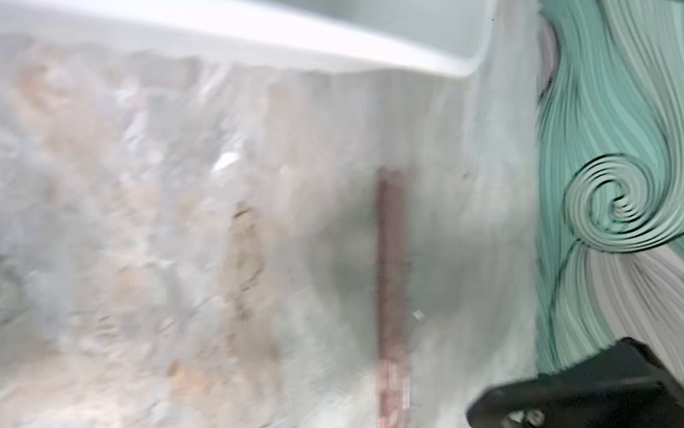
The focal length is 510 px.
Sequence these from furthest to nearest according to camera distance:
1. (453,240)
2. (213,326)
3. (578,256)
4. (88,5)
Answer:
(578,256) → (453,240) → (213,326) → (88,5)

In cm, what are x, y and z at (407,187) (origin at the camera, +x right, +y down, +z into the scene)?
(3.9, -1.2, 30.7)

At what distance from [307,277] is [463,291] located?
0.690 ft

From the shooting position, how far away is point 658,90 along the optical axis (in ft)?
2.063

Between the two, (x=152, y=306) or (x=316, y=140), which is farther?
(x=316, y=140)

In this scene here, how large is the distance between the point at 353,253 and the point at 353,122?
0.059 metres

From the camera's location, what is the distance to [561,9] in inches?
26.29

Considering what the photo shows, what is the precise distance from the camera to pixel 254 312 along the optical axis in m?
0.189

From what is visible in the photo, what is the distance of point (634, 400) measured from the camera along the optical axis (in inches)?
7.95

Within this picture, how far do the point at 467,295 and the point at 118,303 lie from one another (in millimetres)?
307

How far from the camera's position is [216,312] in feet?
0.567

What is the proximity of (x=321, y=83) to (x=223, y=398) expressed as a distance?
129 millimetres

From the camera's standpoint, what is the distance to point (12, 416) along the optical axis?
0.116 m

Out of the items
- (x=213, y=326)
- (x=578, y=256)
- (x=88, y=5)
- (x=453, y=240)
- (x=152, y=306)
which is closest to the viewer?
(x=88, y=5)

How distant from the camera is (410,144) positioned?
0.312 meters

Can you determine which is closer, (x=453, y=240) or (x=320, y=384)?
(x=320, y=384)

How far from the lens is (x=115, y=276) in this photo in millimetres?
141

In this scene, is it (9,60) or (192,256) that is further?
(192,256)

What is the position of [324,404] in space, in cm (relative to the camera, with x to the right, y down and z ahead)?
(-0.8, 8.2, 22.7)

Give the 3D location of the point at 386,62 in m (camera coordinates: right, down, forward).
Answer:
(0.011, -0.035, 0.137)

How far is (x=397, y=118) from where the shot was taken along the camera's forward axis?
297 millimetres

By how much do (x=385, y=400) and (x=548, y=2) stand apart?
1.871 feet

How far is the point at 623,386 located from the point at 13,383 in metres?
0.208
